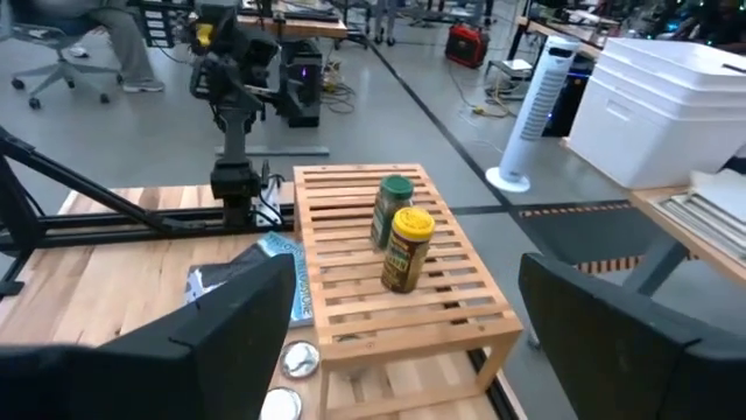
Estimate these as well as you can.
> The yellow-capped jar at pixel 413,223 — depth, in centimeters?
43.8 centimeters
> Sideways, where's the yellow-capped jar at pixel 413,223 compared to the fingertips, in centimeters?
Right by 3.7 centimeters
